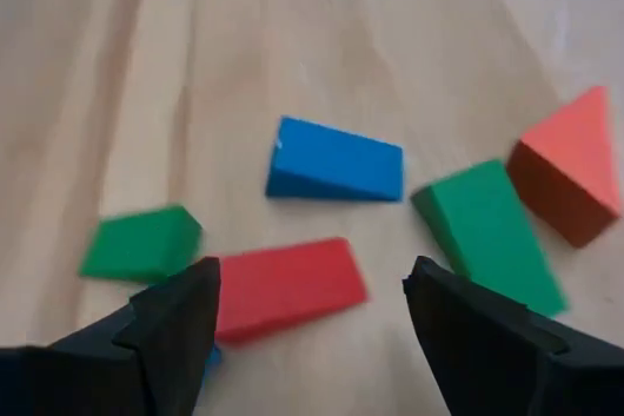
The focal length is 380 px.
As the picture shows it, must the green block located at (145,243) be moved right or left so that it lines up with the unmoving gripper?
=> Right
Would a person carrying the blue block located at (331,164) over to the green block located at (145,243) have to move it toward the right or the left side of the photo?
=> Left
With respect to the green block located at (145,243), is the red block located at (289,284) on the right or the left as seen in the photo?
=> Right
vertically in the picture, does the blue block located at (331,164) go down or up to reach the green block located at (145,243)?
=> Down
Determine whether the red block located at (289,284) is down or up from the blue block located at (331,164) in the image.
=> Down
